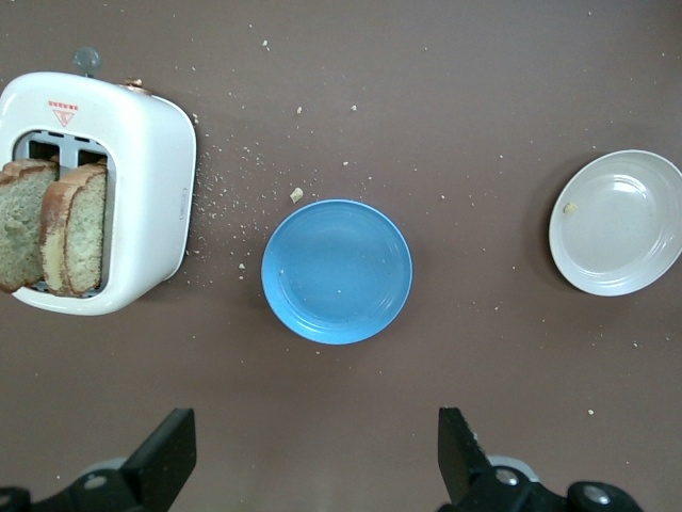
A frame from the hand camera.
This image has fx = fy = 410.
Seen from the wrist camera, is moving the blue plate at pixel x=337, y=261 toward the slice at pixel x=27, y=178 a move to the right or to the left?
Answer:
Left
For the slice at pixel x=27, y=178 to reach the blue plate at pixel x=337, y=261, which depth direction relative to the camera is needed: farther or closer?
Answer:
Farther
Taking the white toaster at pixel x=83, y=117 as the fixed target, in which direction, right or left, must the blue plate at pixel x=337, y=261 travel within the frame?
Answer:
Left
